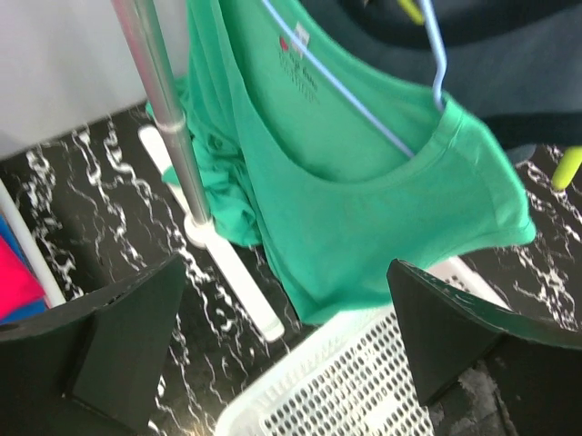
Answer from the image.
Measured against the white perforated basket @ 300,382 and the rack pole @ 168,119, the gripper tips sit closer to the rack pole.
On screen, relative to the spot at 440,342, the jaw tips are higher.
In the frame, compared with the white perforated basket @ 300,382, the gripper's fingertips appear higher.
